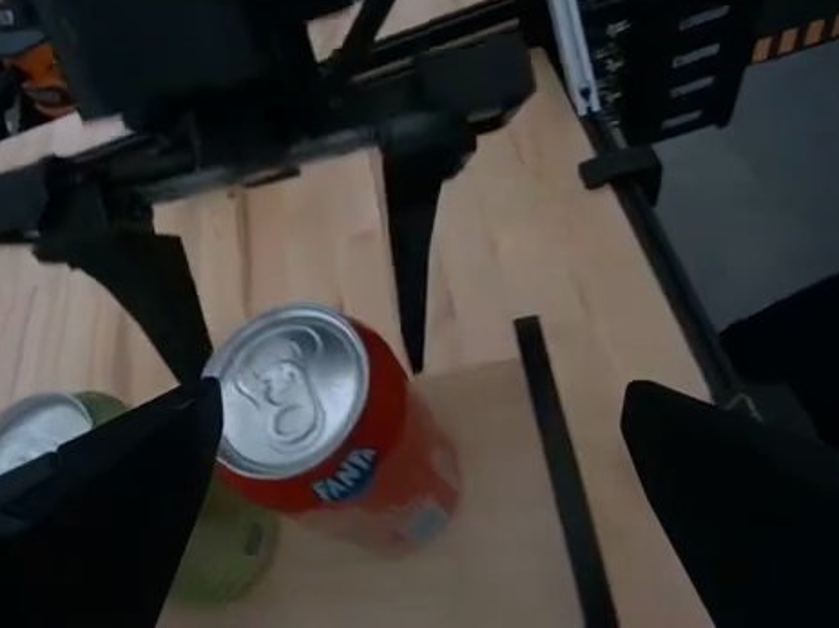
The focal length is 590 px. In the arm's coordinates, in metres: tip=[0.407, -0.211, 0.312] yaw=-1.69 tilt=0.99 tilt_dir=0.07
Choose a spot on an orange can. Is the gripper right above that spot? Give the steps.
Orange can: at (327, 428)
Where the gripper would land: (510, 578)
Error right in the image ≈ -0.034 m
Error up in the image ≈ 0.017 m
Image right, in the arm's axes = (cos(yaw), sin(yaw)) = (cos(-1.69), sin(-1.69)) = (-0.119, -0.993)
Image up, in the arm's axes = (-sin(yaw), cos(yaw)) = (0.993, -0.119)
Move = error right × image right + error up × image up = -0.034 × (-0.119, -0.993) + 0.017 × (0.993, -0.119) = (0.021, 0.032) m
Goal = tip + move = (0.407, -0.211) + (0.021, 0.032) = (0.428, -0.179) m
Length of the move = √(0.021² + 0.032²) = 0.038 m
Lined up (within 0.02 m)? 0.038 ≥ 0.02, so no
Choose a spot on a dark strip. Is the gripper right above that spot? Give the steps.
Dark strip: at (553, 449)
Where the gripper would land: (510, 578)
Error right in the image ≈ 0.025 m
Error up in the image ≈ 0.044 m
Image right, in the arm's axes = (cos(yaw), sin(yaw)) = (cos(-1.69), sin(-1.69)) = (-0.119, -0.993)
Image up, in the arm's axes = (-sin(yaw), cos(yaw)) = (0.993, -0.119)
Move = error right × image right + error up × image up = 0.025 × (-0.119, -0.993) + 0.044 × (0.993, -0.119) = (0.041, -0.030) m
Goal = tip + move = (0.407, -0.211) + (0.041, -0.030) = (0.448, -0.241) m
Length of the move = √(0.041² + (-0.030)²) = 0.051 m
Lined up (within 0.02 m)? 0.051 ≥ 0.02, so no
